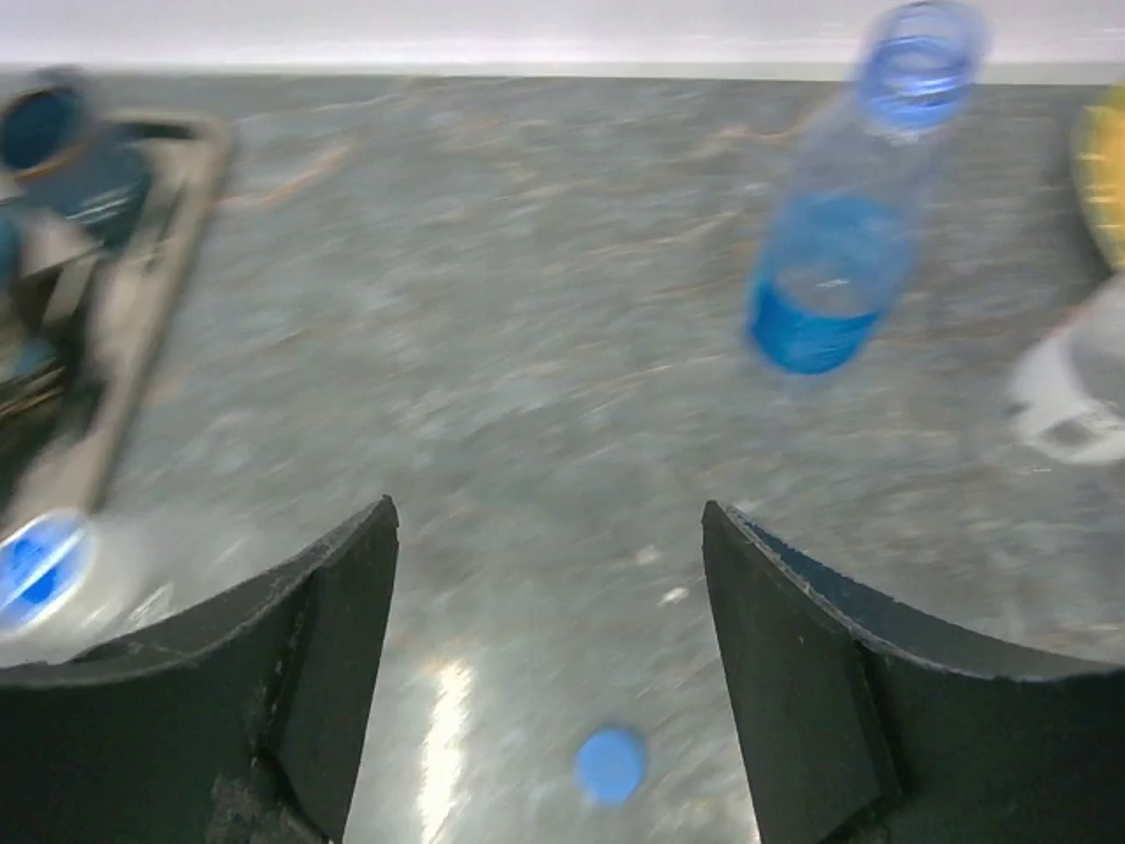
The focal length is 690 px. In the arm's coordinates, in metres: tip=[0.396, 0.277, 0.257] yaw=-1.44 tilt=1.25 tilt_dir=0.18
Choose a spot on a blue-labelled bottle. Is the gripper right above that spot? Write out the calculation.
Blue-labelled bottle: at (830, 273)
Spot straight below the gripper: (620, 623)
Gap right in the image ≈ 0.098 m
Gap up in the image ≈ 0.123 m
Image right, in the arm's axes = (cos(yaw), sin(yaw)) = (cos(-1.44), sin(-1.44)) = (0.130, -0.991)
Image up, in the arm's axes = (-sin(yaw), cos(yaw)) = (0.991, 0.130)
Move = gap right * image right + gap up * image up = 0.098 * (0.130, -0.991) + 0.123 * (0.991, 0.130) = (0.135, -0.081) m
Target = tip + move = (0.396, 0.277) + (0.135, -0.081) = (0.531, 0.196) m
Length of the move = sqrt(0.135^2 + (-0.081)^2) = 0.157 m
Lined up (within 0.02 m)? 0.157 >= 0.02, so no
